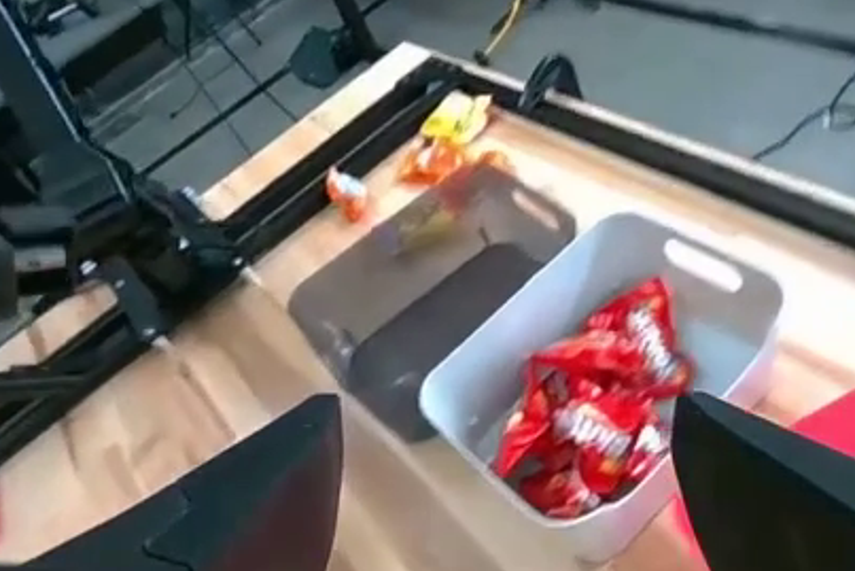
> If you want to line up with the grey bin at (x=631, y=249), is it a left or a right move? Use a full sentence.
The grey bin at (x=631, y=249) lies to the gripper's right.
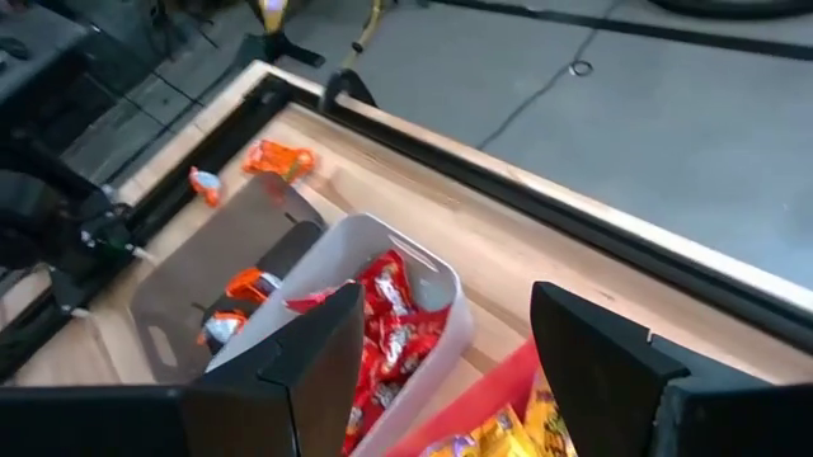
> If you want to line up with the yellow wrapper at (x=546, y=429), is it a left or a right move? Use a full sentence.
The yellow wrapper at (x=546, y=429) lies to the gripper's right.
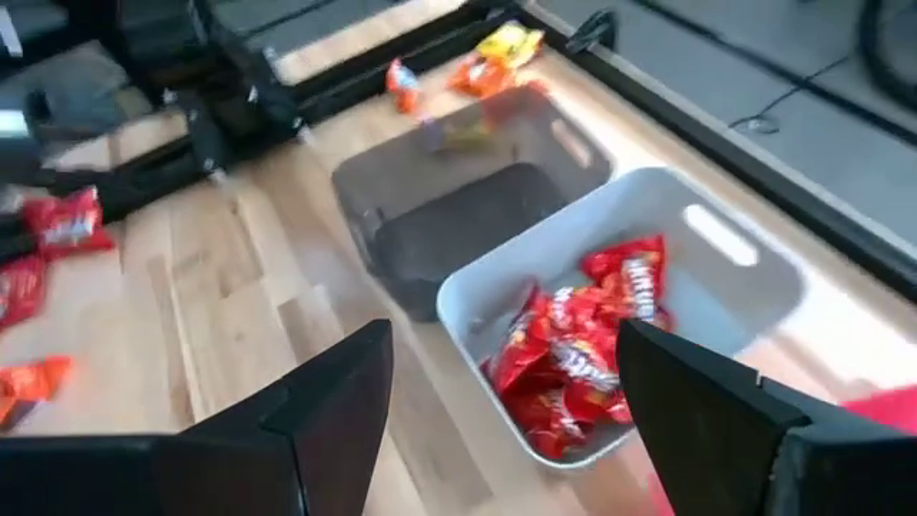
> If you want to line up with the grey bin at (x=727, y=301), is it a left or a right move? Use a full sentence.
The grey bin at (x=727, y=301) lies to the gripper's right.
